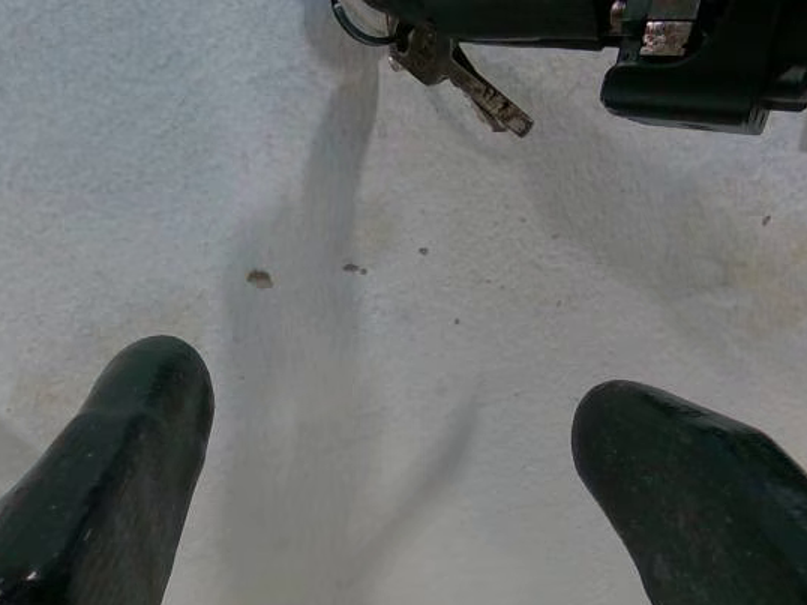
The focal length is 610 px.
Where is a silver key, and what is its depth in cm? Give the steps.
Location: (434, 59)
Endpoints: (405, 41), (532, 123)
Size in the image = √((532 − 405)² + (123 − 41)²) = 151 px
True size ≈ 4.4 cm
Depth = focal length × true size / size in the image = 610 × 4.4 / 151 = 17.8 cm
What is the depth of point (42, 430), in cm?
22.5
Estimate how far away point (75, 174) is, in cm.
19.2
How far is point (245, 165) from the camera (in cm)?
20.2
